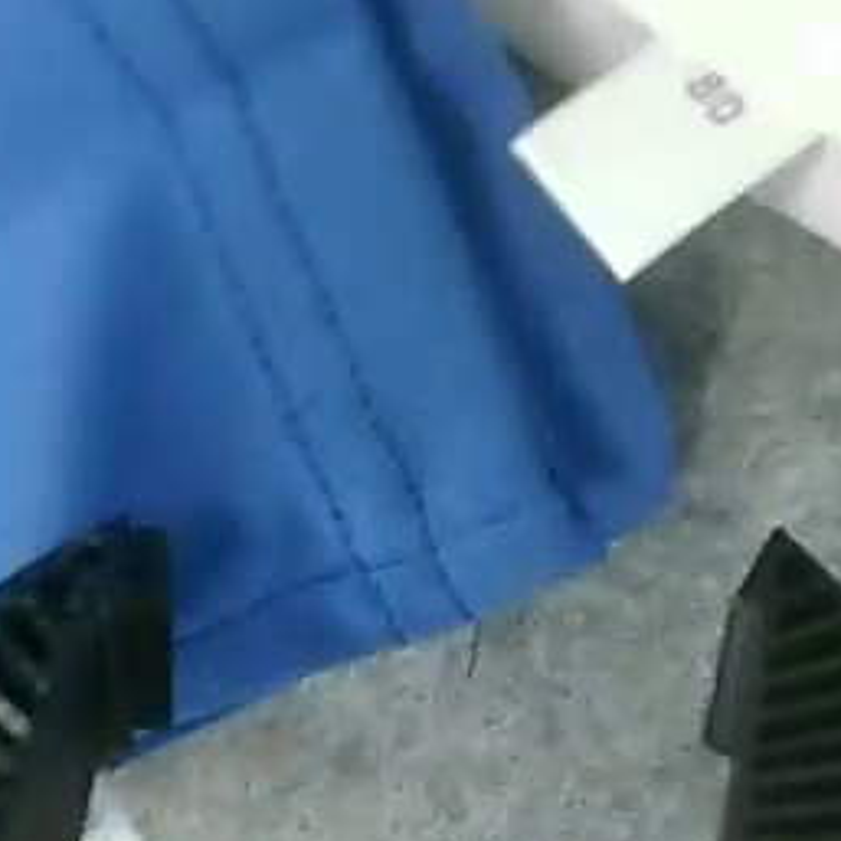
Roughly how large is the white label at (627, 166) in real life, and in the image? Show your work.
Actual span: about 1.8 cm
Endpoints: (564, 213), (738, 86)
Apparent span = sqrt((738 - 564)^2 + (213 - 86)^2) = 215 px
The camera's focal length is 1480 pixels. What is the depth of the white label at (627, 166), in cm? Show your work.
Distance from the camera = focal length * actual span / apparent span = 1480 * 1.8 / 215 = 12.4 cm
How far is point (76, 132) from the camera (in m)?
0.132
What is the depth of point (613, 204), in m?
0.123
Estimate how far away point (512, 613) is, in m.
0.148
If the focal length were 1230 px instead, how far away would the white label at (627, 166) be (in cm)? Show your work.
Distance from the camera = focal length * actual span / apparent span = 1230 * 1.8 / 215 = 10.3 cm
